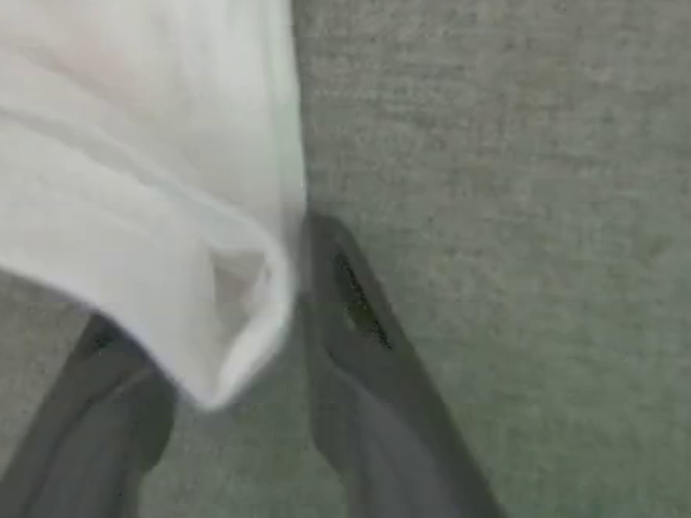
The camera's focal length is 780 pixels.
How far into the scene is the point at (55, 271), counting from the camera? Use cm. approximately 9.0 centimetres
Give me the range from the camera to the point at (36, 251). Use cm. approximately 9.2 centimetres
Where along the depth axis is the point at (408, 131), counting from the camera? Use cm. approximately 9.8 centimetres
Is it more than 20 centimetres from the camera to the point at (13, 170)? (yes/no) no
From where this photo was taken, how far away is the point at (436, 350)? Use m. approximately 0.101 metres
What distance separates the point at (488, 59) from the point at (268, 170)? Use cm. approximately 3.1 centimetres
